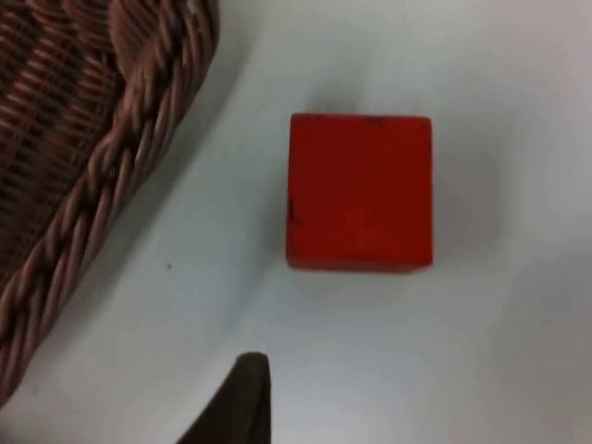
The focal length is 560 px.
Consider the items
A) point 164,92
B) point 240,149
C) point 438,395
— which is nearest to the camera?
point 164,92

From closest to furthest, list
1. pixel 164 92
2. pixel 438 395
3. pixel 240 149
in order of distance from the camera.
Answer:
pixel 164 92 < pixel 438 395 < pixel 240 149

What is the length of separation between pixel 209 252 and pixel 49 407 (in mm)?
88

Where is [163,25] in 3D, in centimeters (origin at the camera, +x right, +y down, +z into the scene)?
(-4.2, -6.9, 18.4)

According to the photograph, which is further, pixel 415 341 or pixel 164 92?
pixel 415 341

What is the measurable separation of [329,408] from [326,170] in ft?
0.31

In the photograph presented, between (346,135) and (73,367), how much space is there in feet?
0.47

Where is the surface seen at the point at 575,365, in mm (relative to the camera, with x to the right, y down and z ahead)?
(110, 50, 222)

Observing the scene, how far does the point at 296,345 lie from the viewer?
228 millimetres

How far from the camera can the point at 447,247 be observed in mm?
233

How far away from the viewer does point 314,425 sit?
0.22 meters

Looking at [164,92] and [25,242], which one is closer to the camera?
[164,92]

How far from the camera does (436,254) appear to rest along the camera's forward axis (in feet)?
0.76

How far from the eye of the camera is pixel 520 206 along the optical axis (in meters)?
0.23

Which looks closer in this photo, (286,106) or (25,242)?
(25,242)

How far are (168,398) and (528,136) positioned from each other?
0.18 meters

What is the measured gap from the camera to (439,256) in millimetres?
233

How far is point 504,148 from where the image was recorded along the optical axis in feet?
0.79

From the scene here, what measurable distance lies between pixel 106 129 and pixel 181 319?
0.274 feet

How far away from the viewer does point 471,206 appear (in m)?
0.24

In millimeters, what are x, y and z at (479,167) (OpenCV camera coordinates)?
(78, -30, 239)

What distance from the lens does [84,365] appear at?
231 mm

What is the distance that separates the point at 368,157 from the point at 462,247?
0.07 meters
